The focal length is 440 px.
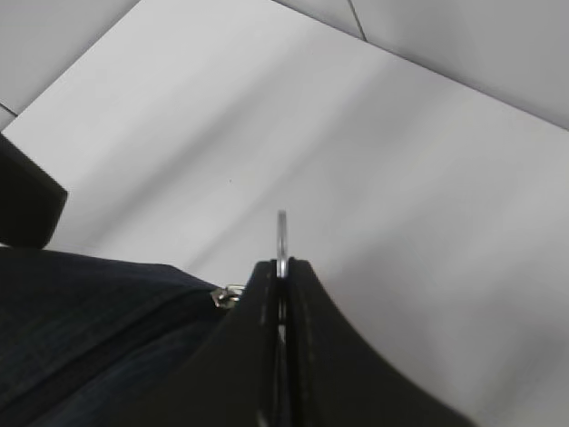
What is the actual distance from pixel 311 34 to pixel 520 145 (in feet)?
0.775

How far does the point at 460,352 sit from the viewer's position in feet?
0.746

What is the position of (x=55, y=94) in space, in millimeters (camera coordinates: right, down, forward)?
(-329, -171, 642)

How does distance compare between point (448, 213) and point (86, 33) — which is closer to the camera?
point (448, 213)

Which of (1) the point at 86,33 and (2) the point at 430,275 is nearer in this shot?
(2) the point at 430,275

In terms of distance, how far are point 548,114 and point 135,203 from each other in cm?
34.6

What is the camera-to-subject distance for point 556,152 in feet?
0.854

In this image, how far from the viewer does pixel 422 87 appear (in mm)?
331

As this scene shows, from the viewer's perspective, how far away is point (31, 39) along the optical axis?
0.625 meters

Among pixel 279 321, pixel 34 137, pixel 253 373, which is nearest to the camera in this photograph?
pixel 253 373

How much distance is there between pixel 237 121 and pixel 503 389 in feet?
1.008

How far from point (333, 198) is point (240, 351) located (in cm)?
25.0

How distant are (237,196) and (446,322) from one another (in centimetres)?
19.5

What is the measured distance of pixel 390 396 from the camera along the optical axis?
0.209ft

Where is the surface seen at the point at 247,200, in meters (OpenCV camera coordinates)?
(-0.030, -0.011, 0.362)

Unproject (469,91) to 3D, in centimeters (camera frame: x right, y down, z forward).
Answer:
(12.9, -8.5, 31.0)

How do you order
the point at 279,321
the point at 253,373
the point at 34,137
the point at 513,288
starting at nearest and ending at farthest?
the point at 253,373 < the point at 279,321 < the point at 513,288 < the point at 34,137

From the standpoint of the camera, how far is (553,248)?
0.236 meters

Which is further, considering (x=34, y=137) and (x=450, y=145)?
(x=34, y=137)

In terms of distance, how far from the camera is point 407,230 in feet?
0.916

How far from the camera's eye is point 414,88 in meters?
0.335

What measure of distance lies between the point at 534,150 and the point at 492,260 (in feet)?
0.249

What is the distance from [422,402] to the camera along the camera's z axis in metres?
0.062
